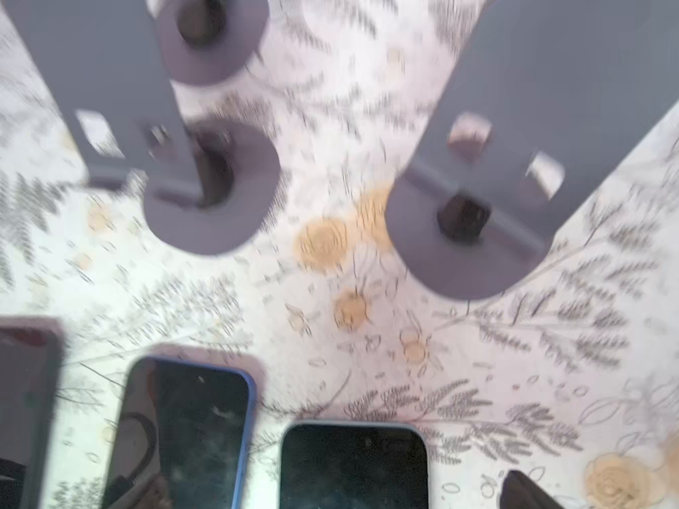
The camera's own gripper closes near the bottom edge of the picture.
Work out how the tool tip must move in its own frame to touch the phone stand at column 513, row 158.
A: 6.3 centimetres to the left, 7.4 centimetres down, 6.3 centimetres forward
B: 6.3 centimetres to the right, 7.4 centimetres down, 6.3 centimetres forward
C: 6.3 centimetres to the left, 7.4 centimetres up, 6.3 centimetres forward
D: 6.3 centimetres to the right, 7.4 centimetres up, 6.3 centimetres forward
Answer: D
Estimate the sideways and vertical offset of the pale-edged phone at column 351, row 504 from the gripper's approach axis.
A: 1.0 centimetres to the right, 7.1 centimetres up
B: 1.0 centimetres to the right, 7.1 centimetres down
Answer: B
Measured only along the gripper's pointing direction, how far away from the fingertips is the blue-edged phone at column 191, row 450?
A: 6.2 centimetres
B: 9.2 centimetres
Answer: A
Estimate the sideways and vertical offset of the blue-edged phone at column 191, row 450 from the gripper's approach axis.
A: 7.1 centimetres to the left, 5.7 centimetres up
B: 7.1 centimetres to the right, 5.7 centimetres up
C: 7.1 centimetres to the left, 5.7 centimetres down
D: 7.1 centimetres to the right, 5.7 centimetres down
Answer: C
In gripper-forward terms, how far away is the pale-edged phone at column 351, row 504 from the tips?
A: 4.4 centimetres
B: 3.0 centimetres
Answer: A
